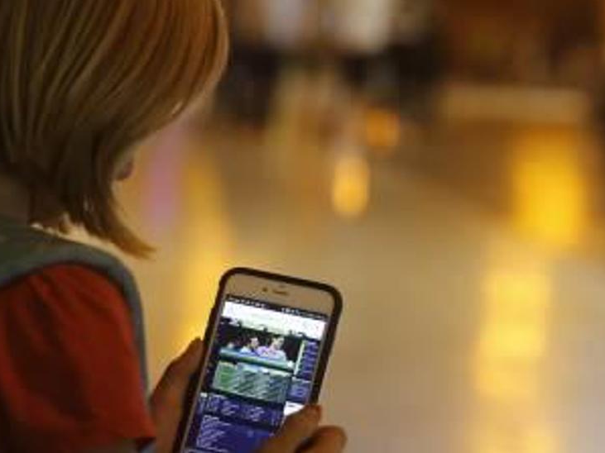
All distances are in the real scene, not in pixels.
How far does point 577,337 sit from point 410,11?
36.9 ft

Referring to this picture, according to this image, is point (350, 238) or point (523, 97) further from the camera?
point (523, 97)

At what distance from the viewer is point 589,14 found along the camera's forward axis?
25.6 metres

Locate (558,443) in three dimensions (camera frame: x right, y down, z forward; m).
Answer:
(0.50, 0.42, 3.38)

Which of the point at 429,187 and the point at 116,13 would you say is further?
the point at 429,187

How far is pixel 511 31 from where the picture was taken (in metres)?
27.6

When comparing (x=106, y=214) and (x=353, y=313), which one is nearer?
(x=106, y=214)

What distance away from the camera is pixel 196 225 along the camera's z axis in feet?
21.3

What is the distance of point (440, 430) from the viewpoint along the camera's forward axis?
3418 millimetres

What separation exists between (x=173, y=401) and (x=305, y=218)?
576 centimetres

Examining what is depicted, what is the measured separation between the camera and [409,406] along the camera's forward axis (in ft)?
11.9

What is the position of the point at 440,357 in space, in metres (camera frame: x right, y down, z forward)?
(0.34, 0.32, 4.23)

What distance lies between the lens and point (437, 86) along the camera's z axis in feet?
56.8

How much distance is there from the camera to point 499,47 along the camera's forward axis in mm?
27478

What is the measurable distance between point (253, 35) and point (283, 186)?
5197mm

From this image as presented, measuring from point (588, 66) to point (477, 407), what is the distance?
17318 millimetres

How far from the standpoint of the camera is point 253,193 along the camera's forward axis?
819cm

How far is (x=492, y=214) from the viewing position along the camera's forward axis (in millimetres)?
8136

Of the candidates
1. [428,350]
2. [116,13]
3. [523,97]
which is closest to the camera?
[116,13]

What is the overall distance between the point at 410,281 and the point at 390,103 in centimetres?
1027

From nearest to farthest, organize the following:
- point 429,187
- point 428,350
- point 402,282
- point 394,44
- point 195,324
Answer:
point 195,324 < point 428,350 < point 402,282 < point 429,187 < point 394,44

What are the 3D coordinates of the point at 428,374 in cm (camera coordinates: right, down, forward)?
(29, 34, 400)

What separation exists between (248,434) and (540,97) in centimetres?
2430
